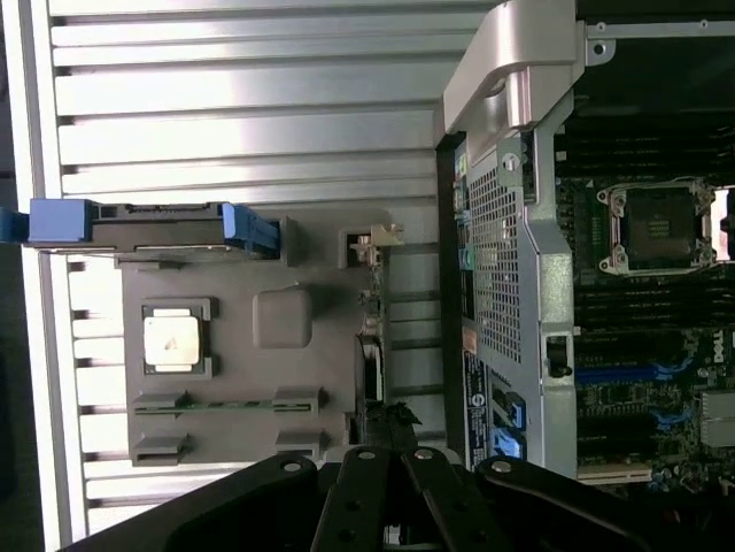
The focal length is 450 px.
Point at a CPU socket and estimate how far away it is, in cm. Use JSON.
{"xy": [659, 221], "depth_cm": 36.3}
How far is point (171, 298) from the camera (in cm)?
36.5
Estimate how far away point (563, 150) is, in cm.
35.4
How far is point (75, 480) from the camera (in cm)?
37.9
